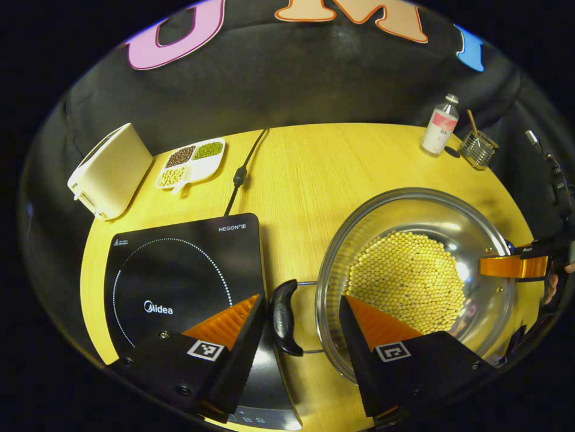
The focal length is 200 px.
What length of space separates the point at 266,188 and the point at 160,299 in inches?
9.17

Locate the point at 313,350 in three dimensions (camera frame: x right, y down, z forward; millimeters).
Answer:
(24, 162, 154)

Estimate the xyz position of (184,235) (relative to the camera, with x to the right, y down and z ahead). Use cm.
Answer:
(-12.5, 2.6, 20.6)

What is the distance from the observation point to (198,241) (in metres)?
0.200

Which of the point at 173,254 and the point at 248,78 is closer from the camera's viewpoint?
the point at 173,254

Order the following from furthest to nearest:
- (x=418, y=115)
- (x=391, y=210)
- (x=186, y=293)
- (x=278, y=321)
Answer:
(x=418, y=115), (x=391, y=210), (x=186, y=293), (x=278, y=321)

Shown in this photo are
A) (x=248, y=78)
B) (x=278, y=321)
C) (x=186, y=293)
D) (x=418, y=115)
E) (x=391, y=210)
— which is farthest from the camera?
(x=418, y=115)

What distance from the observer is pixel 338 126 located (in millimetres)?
403

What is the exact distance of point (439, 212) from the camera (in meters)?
0.179

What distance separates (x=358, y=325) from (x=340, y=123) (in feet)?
1.558

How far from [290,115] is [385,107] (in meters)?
0.244

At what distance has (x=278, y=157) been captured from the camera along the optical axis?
34.5 centimetres

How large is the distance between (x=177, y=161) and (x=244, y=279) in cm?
34.7

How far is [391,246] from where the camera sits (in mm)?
200

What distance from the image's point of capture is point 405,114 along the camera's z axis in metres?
0.377

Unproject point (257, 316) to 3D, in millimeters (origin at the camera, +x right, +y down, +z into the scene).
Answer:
(-24, 83, 122)

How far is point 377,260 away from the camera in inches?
7.61

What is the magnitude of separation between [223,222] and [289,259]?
3.65 inches

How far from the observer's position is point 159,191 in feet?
1.092

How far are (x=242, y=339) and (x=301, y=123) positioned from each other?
47.9 cm

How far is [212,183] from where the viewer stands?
1.052 ft

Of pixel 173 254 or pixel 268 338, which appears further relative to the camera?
pixel 173 254

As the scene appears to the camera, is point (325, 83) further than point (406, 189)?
Yes
